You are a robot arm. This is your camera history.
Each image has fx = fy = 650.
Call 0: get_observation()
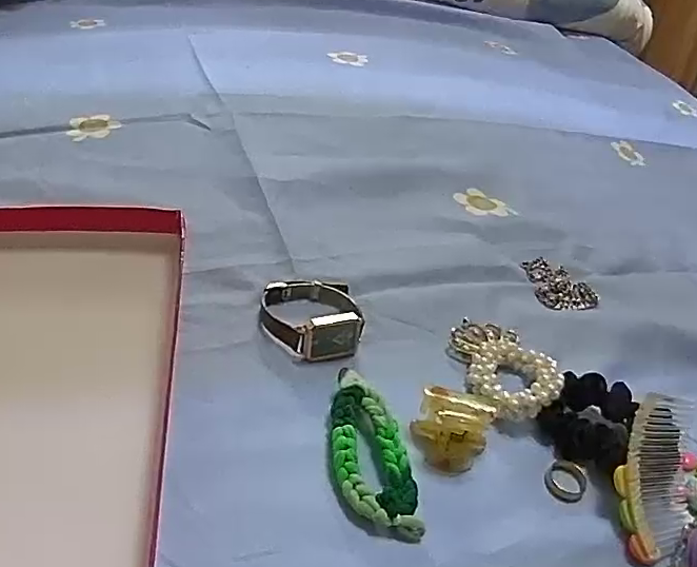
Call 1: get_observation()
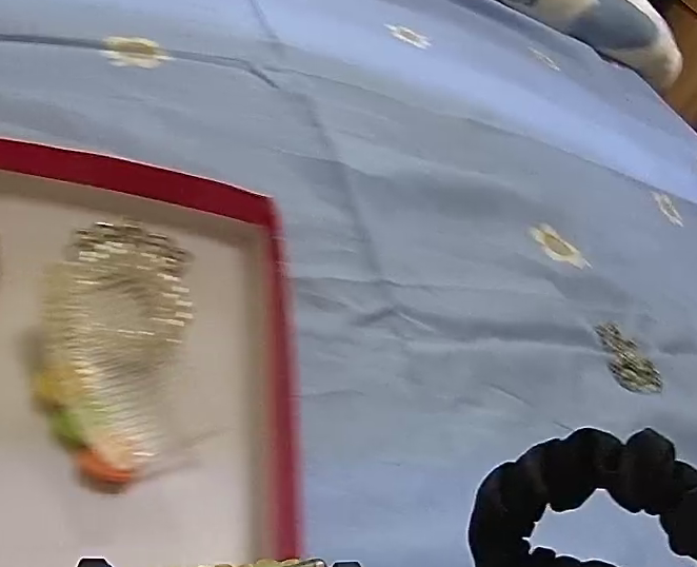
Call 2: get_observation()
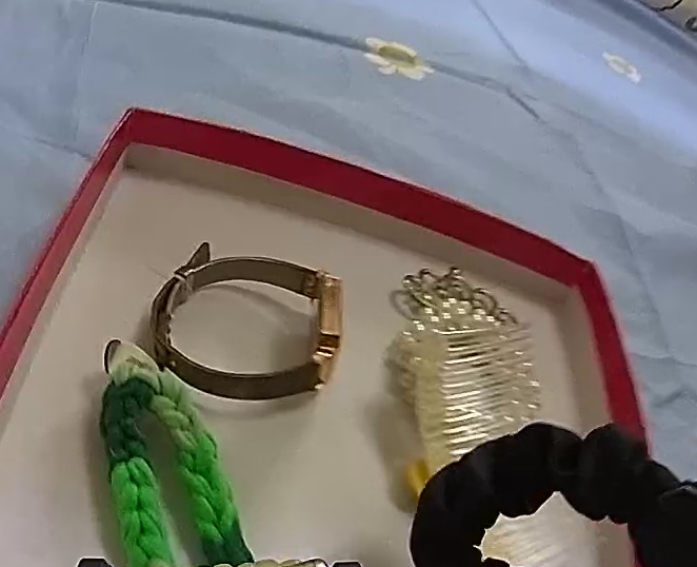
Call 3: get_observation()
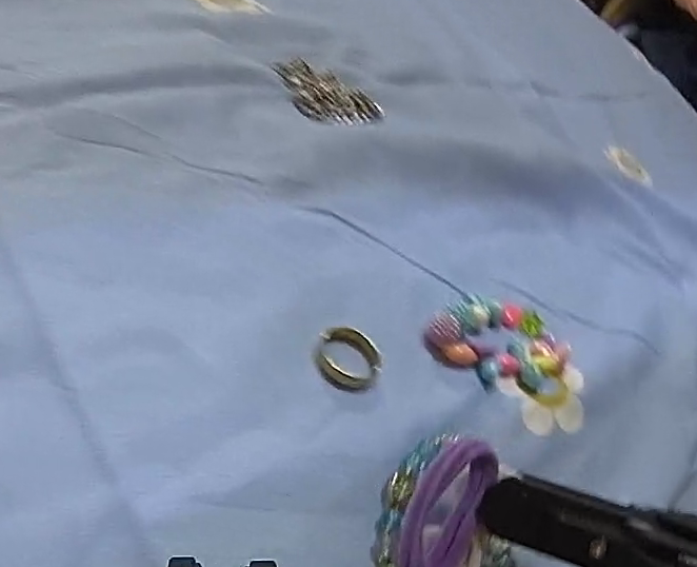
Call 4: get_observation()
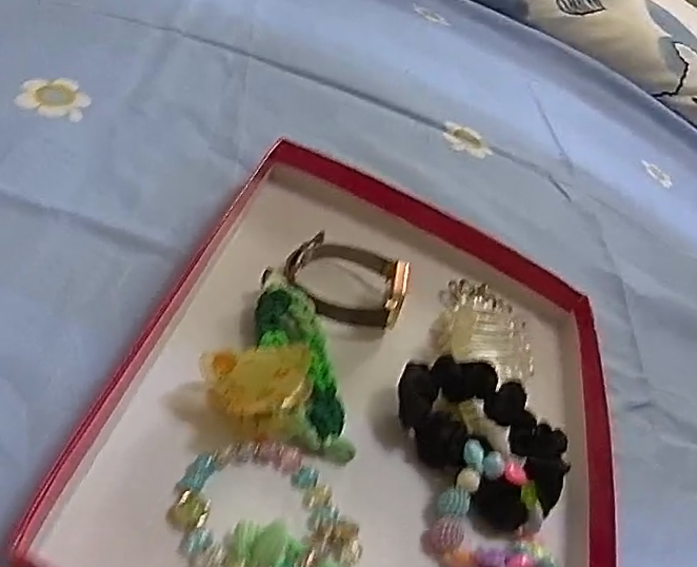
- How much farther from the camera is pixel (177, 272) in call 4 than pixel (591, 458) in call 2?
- 0.155 m.
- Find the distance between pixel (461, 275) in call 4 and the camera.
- Approximately 0.390 m.
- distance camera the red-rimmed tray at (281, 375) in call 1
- Approximately 0.241 m.
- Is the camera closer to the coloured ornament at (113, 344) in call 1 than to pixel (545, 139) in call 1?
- Yes.
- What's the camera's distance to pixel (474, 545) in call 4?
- Approximately 0.251 m.
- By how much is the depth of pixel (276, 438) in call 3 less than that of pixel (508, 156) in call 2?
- 0.171 m.
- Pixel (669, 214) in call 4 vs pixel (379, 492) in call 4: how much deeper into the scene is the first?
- Approximately 0.395 m.
